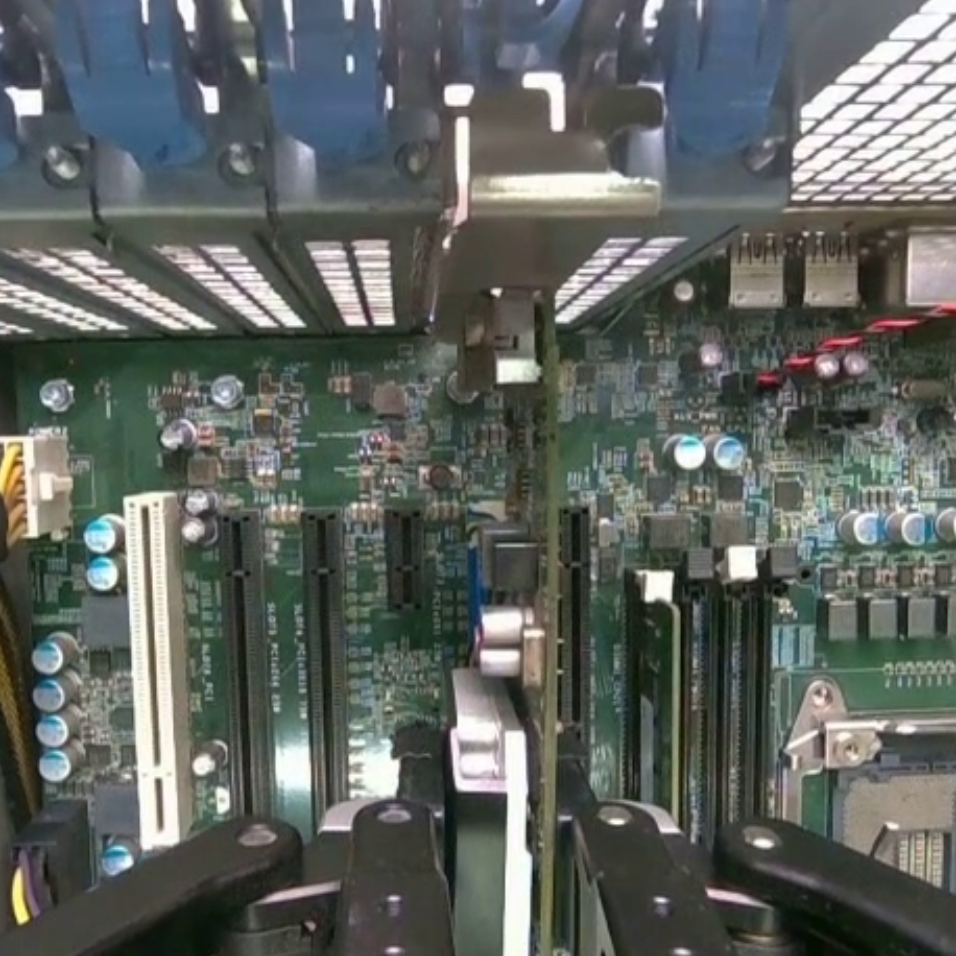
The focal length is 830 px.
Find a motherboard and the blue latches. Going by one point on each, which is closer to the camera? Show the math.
Motherboard: at (337, 428), depth ~ 20.5 cm
Blue latches: at (130, 74), depth ~ 8.0 cm
Depths: 8.0 < 20.5
Answer: blue latches
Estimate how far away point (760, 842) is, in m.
0.10
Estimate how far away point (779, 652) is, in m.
0.21
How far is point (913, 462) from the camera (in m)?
0.21
